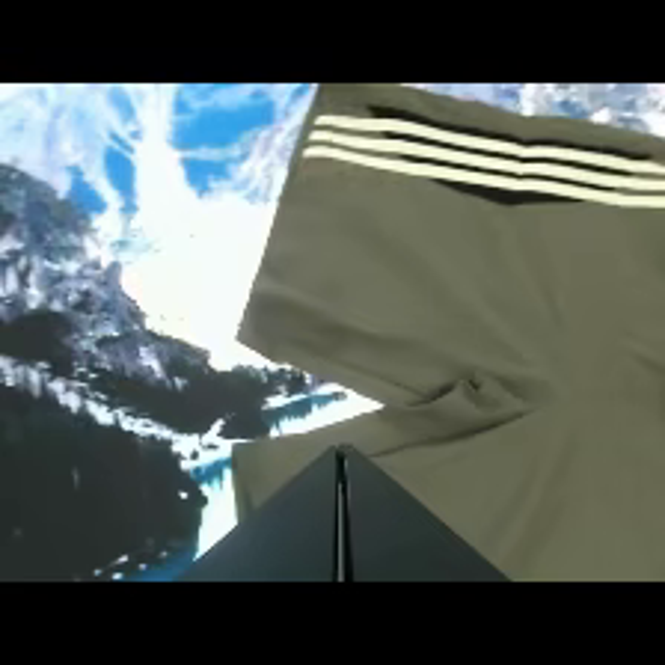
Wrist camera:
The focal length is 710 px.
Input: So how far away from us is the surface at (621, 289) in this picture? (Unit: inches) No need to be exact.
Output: 21 in
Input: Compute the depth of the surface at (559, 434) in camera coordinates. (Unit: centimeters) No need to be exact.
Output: 50 cm
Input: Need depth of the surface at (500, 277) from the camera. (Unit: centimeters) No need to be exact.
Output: 54 cm
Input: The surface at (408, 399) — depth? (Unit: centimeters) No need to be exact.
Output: 54 cm
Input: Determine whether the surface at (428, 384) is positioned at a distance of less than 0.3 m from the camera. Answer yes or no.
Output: no
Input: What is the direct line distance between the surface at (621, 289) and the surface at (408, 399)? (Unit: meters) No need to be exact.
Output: 0.18 m
